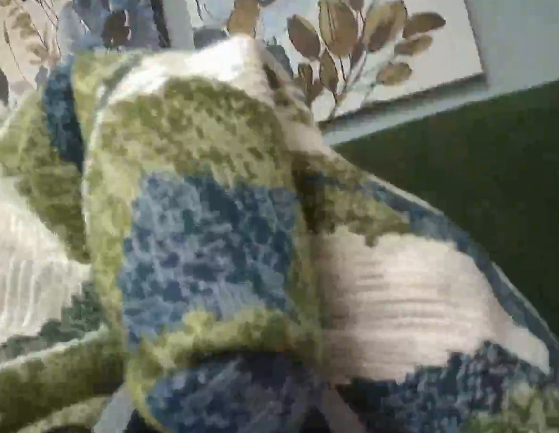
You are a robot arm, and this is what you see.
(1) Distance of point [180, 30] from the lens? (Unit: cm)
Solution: 119.2cm.
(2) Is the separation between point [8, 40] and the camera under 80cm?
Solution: No.
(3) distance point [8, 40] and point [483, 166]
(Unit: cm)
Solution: 157.0cm.
